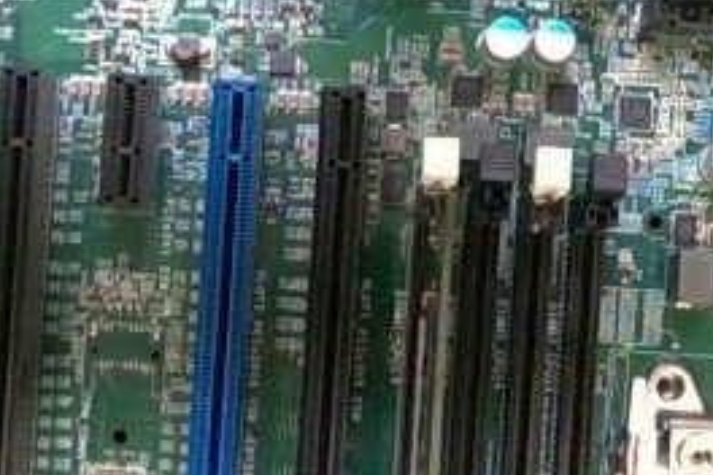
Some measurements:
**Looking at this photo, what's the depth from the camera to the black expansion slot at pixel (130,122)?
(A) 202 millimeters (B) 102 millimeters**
(A)

